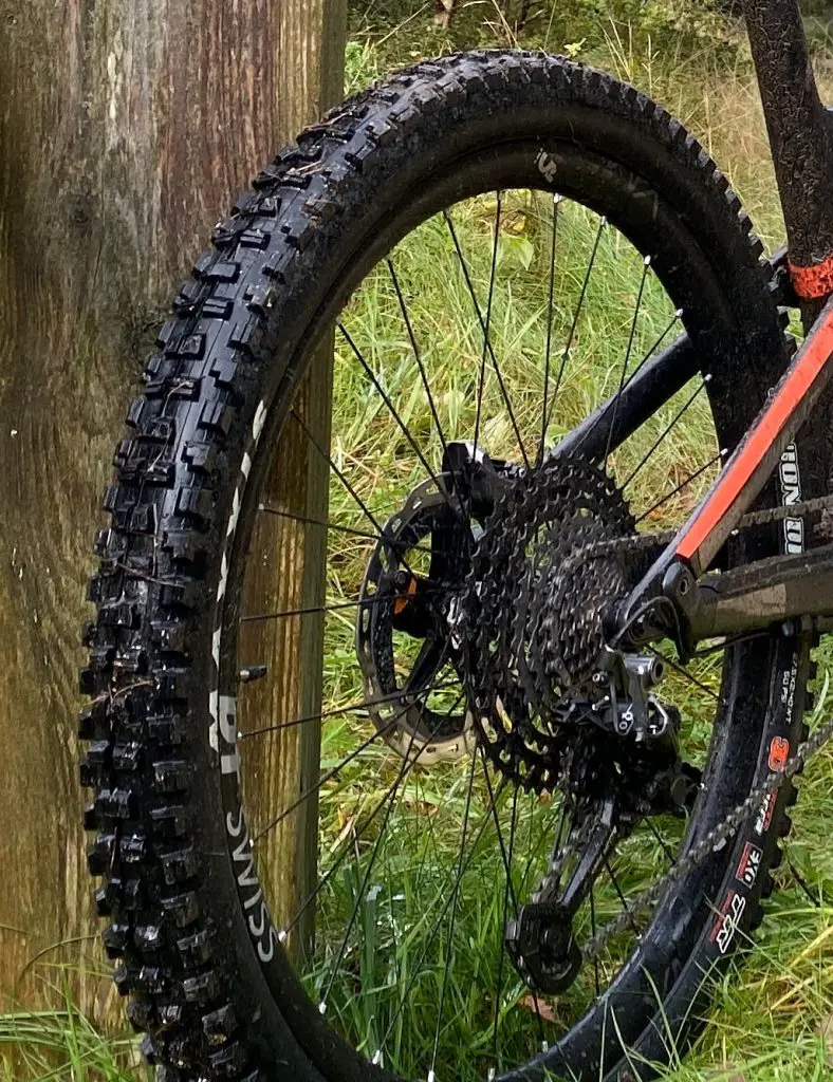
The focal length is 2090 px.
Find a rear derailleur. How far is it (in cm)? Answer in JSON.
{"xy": [602, 810], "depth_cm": 137.1}
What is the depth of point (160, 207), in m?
1.226
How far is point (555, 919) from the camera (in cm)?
132.1
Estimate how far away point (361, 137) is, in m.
1.138
